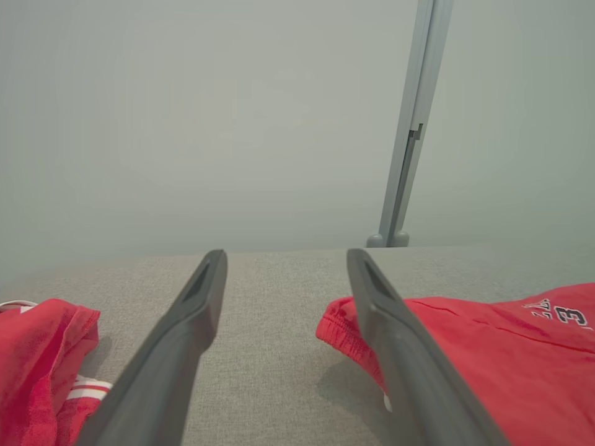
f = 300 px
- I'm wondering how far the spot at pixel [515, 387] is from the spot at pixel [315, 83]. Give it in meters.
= 0.576
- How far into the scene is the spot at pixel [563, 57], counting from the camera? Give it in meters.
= 0.637
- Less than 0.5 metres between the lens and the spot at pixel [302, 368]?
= Yes
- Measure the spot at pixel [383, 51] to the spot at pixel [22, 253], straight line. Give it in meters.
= 0.893
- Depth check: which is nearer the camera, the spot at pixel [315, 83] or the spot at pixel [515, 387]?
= spot at pixel [515, 387]
